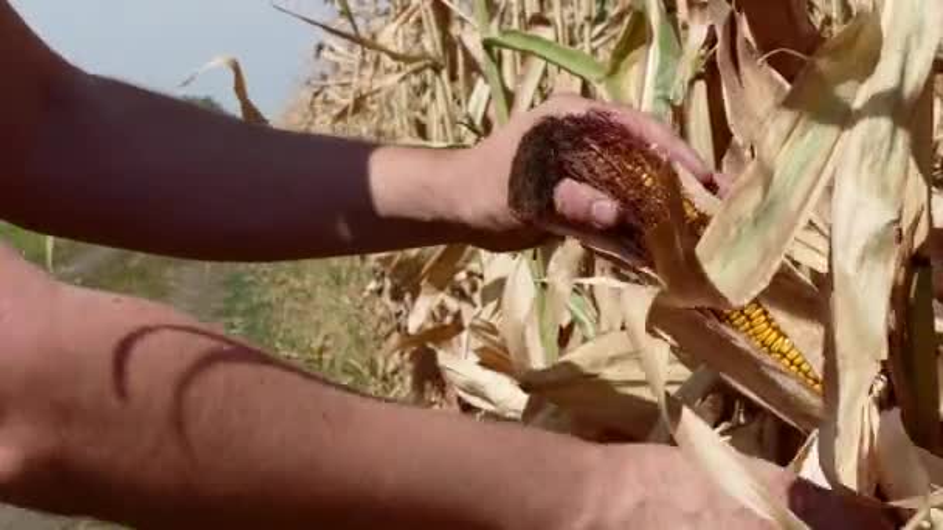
Along the viewing direction, how far away is the dried corn leaf at pixel (787,166) in m? -> 1.42
Along the viewing direction, how far away is the corn cob at pixel (639,199) in m? -> 1.56
Along the viewing direction, how far away is the surface at (78,310) in m? -> 1.28
Along the viewing direction, how far away is the surface at (100,324) in m? -> 1.28
Along the viewing direction, how far away is the surface at (34,422) in m? -> 1.25
Along the viewing direction, how far away is the surface at (880,135) in m? -> 1.41
